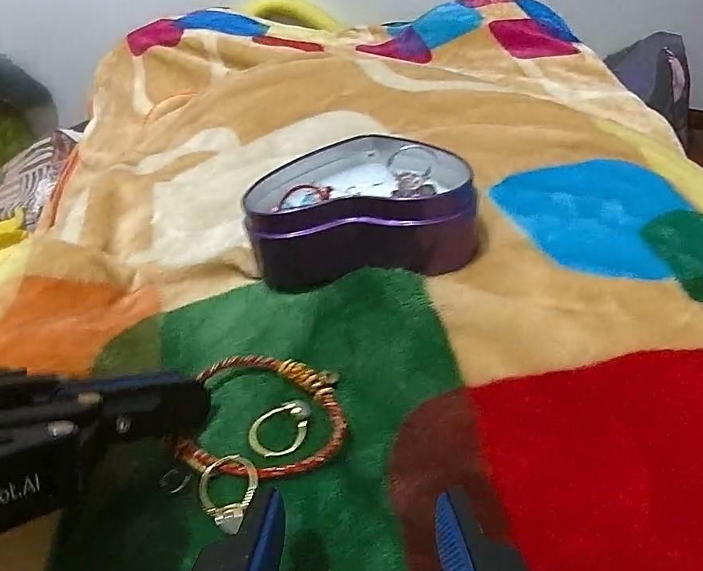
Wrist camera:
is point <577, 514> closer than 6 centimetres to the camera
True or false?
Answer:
false
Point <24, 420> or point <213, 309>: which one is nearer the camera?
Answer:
point <24, 420>
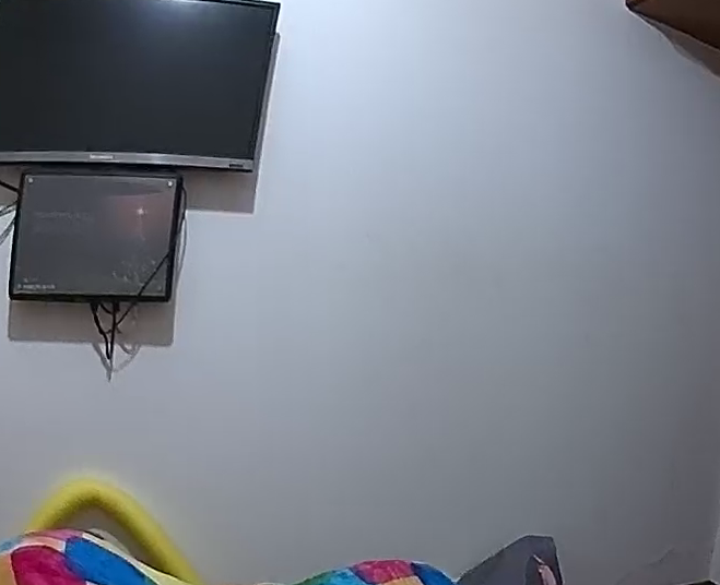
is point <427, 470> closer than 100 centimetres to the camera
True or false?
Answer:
false
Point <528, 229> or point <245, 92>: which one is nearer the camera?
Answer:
point <245, 92>
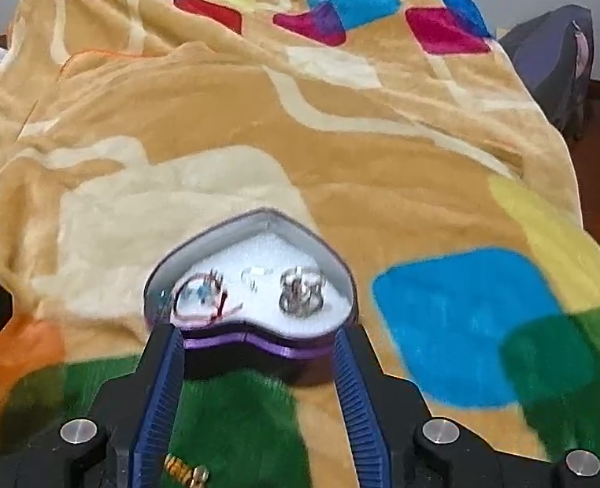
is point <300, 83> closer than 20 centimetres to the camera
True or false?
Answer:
false
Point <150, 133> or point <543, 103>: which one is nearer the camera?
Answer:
point <150, 133>
